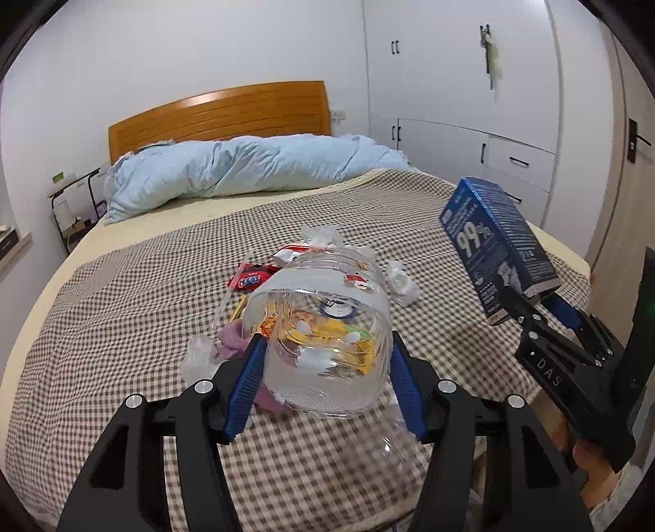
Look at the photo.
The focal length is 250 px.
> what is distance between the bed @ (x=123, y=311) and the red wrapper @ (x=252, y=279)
306 mm
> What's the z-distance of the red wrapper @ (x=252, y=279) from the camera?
440 mm
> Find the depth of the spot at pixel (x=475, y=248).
205 mm
